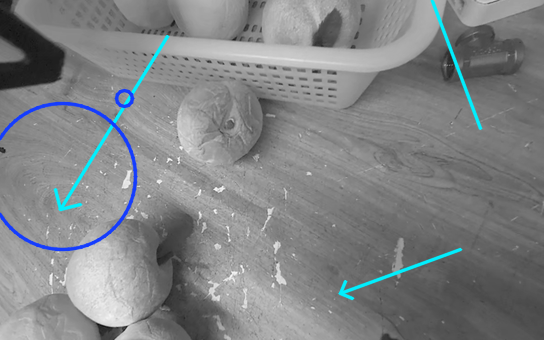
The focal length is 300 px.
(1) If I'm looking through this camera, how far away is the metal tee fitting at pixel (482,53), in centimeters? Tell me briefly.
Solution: 26.9 cm from the camera.
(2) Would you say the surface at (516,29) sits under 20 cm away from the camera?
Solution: no
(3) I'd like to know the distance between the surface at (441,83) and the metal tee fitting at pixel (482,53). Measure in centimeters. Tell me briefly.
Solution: 3.2 cm
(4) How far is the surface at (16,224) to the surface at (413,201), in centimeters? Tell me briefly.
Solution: I get 38.9 cm.
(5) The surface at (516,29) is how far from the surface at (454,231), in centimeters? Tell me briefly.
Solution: The distance is about 18.1 cm.
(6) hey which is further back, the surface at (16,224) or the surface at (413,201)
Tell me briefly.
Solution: The more distant is the surface at (16,224).
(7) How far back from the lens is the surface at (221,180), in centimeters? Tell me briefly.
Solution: It's 28.2 cm away.
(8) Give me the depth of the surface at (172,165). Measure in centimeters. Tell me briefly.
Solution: Roughly 29.6 cm.
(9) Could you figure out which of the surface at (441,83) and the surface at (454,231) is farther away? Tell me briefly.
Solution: It would be the surface at (441,83).
